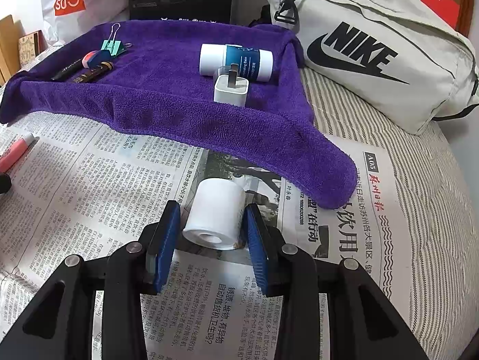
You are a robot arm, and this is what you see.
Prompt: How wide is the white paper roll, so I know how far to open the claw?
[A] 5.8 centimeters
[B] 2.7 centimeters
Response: B

